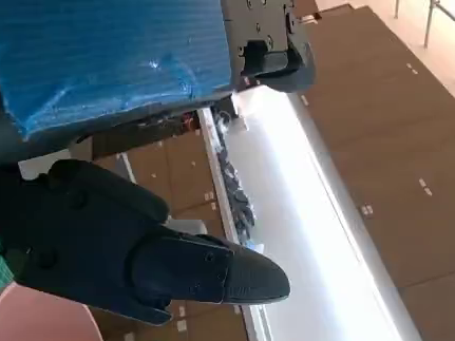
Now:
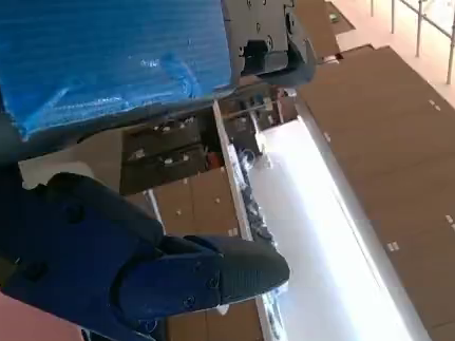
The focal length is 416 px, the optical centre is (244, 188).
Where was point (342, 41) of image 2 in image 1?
[321, 0]
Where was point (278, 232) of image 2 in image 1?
[253, 195]
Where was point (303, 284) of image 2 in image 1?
[279, 247]
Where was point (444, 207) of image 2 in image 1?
[418, 171]
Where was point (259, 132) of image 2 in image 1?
[235, 94]
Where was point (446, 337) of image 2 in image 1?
[415, 297]
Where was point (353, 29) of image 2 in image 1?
out of view
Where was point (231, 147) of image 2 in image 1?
[207, 109]
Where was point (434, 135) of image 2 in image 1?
[410, 99]
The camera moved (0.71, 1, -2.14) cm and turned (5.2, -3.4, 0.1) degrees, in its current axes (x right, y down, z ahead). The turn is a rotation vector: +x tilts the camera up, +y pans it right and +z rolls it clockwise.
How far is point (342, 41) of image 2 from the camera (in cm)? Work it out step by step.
Match in image 1: (321, 0)
Lens distortion: small
With the camera's turn undone = (321, 0) rotated by (-5.2, 3.4, -0.1) degrees = (343, 42)
Parallax in x = 343 - 342 = 1 px, too small to triangulate
Depth ≈ 429.1 cm
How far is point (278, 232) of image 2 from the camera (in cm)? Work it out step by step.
Match in image 1: (253, 195)
Lens distortion: small
With the camera's turn undone = (253, 195) rotated by (-5.2, 3.4, -0.1) degrees = (278, 233)
Parallax in y = 233 - 232 = 1 px, too small to triangulate
Depth ≈ 286.8 cm
